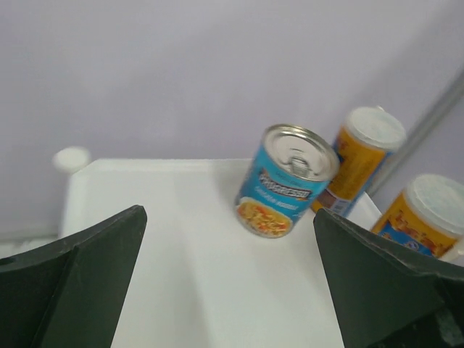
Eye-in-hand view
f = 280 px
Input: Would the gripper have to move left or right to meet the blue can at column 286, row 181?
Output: Right
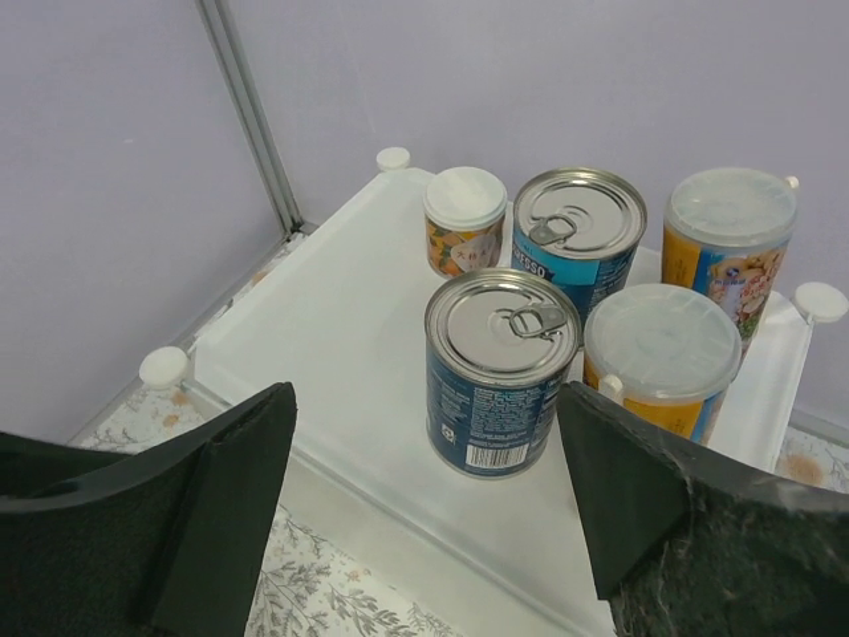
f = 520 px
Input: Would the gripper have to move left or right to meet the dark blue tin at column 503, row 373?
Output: Right
